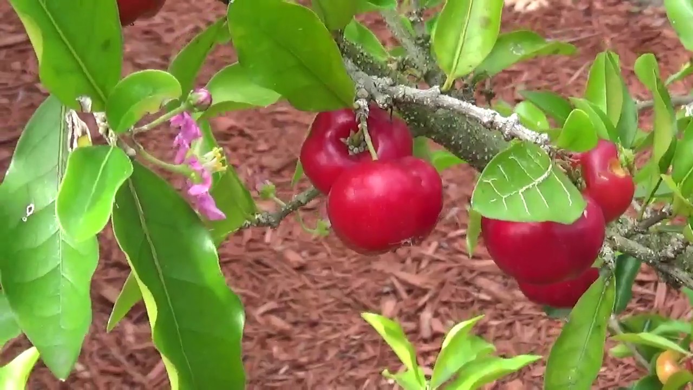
Camera distance of the red cherry near (546, 246) (cm)?
19.1

For this image, determine the depth of the pink flower. (Unit: cm)
19.0

What depth does the camera see the green leaf near (181, 283) at (cm)?
18.9

From the camera's point of view, is the cluster of red cherries near (563, 245) more than 40 cm away?
no

Could you check if the spot at pixel (635, 247) is closer to the camera than 40 cm?
yes

Report the depth value at the spot at pixel (518, 51). (Unit: cm)
26.6

